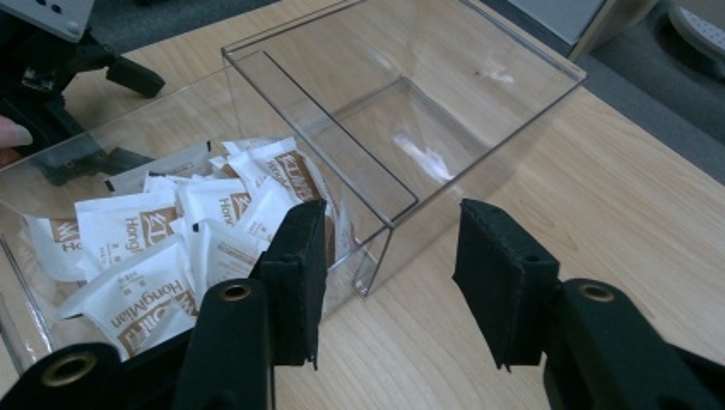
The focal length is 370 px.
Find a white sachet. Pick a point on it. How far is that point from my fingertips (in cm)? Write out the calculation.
Where the fingertips would meet: pixel (391, 226), depth ≈ 11.2 cm
White sachet: pixel (123, 299), depth ≈ 18.2 cm
Ahead = object depth − fingertip depth = 18.2 − 11.2 = 7.0 cm
Right of the fingertips ≈ -12.6 cm
Down from the fingertips ≈ 4.0 cm
Total distance = √(ahead² + right² + down²) = √(7.0² + (-12.6)² + 4.0²) = 15.0 cm
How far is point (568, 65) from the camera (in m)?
0.257
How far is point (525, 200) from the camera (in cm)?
33.0
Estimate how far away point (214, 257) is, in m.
0.192
